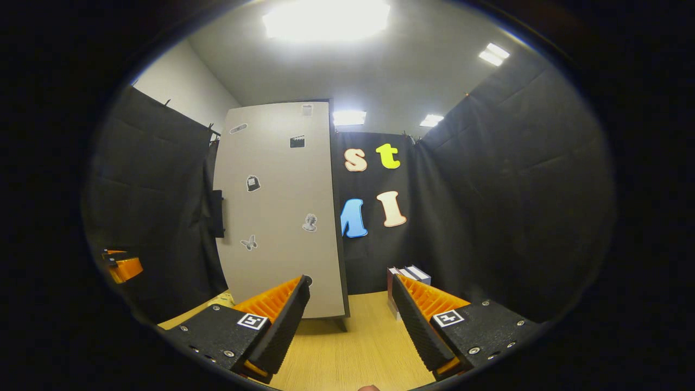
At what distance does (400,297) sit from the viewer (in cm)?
11.4

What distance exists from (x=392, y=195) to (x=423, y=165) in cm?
37.6

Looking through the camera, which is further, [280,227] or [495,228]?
[495,228]

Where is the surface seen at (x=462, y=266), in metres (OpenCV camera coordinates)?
(0.667, 0.444, 0.788)

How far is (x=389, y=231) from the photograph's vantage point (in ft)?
3.828

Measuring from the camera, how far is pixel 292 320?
91 millimetres

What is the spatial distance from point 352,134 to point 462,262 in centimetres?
140.2

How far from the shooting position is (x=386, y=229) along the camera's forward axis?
1.170 meters

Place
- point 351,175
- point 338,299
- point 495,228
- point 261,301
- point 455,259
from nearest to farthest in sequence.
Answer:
1. point 261,301
2. point 338,299
3. point 495,228
4. point 455,259
5. point 351,175

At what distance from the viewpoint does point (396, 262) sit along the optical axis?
1.092 metres

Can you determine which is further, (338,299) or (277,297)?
(338,299)

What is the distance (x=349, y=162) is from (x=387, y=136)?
50.2 cm

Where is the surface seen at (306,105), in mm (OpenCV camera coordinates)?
(-145, -372, 510)

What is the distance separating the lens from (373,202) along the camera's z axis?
1.231 m

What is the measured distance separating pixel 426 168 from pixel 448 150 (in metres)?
0.280

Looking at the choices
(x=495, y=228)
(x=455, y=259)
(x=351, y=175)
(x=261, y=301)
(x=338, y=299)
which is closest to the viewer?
(x=261, y=301)

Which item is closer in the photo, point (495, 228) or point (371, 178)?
point (495, 228)

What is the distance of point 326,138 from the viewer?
50.4 centimetres

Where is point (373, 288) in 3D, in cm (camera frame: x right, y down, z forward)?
(16.7, 67.7, 102.0)

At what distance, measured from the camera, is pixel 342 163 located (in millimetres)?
1317

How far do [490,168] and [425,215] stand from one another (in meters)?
0.604

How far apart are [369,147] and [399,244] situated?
91.3 centimetres

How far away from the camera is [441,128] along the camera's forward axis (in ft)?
3.294
